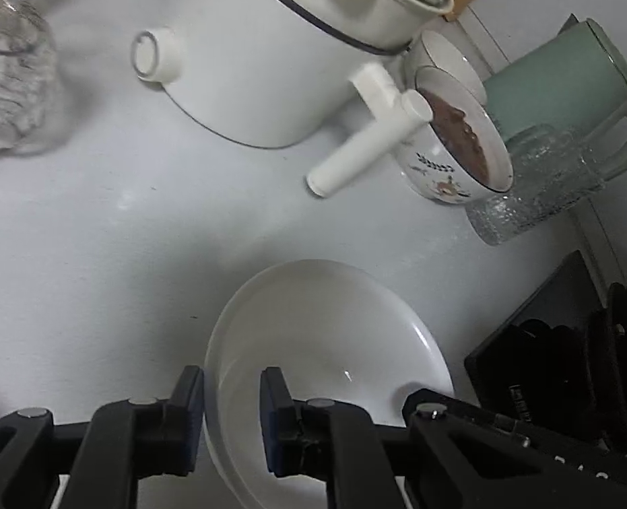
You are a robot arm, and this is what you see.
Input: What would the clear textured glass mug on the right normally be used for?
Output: Drinking beverages.
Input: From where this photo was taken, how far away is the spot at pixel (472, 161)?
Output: 52.2 cm
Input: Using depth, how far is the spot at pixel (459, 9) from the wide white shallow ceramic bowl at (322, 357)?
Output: 86.2 cm
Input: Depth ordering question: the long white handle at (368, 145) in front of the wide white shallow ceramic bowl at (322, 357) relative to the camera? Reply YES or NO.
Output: NO
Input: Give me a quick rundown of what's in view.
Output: A white surface holds several pieces of kitchenware, including a large white pot-like vessel with a handle, a patterned bowl with something brown in it, clear textured glassware and a pale green container. Black gripper parts come in from the bottom, over a wide white bowl. There are also some dark items at the right edge.
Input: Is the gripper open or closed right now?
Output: It's open, with a gap between the fingers.
